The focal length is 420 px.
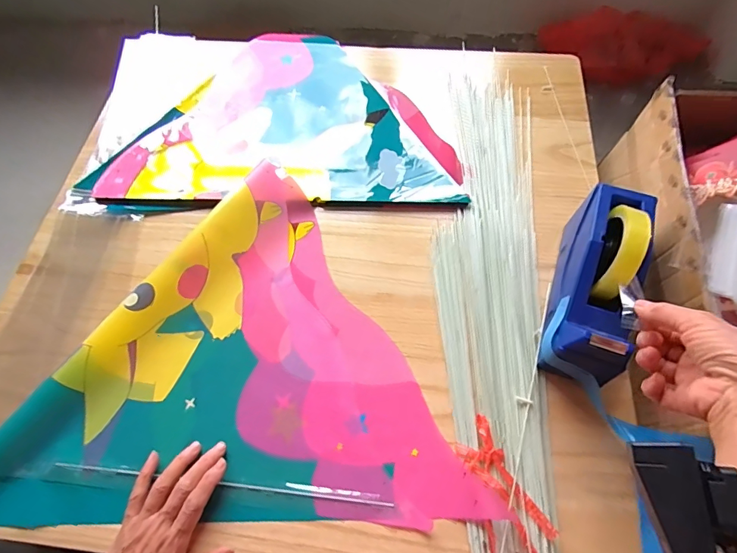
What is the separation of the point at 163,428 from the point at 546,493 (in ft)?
1.33

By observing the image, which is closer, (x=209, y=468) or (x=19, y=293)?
(x=209, y=468)

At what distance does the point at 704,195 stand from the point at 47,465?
0.77m

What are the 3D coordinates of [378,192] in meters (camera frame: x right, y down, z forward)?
(0.015, -0.120, 0.603)

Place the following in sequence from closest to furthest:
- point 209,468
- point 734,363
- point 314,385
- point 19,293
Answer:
point 734,363 → point 209,468 → point 314,385 → point 19,293

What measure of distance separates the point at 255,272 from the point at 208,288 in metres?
0.06

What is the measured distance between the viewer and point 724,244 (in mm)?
411

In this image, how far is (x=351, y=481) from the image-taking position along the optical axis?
1.431 ft

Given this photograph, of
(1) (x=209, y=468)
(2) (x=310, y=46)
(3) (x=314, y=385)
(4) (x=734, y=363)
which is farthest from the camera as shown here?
(2) (x=310, y=46)

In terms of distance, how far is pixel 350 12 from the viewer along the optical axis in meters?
1.65

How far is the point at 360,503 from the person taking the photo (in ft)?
1.40

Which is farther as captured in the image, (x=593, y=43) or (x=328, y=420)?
(x=593, y=43)

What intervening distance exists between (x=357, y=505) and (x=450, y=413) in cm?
13.3

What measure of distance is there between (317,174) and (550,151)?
0.34 m

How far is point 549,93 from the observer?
669mm

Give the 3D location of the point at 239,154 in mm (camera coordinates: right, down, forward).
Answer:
(-188, -178, 620)

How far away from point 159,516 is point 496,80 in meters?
0.74

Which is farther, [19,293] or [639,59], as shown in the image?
[639,59]

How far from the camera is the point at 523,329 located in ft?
1.61

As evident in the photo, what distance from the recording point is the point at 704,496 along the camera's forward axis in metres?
0.22

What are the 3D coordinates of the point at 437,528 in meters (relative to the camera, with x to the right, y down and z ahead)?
(0.067, 0.244, 0.412)

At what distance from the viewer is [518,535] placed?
1.308ft

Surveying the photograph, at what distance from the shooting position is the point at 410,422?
457mm
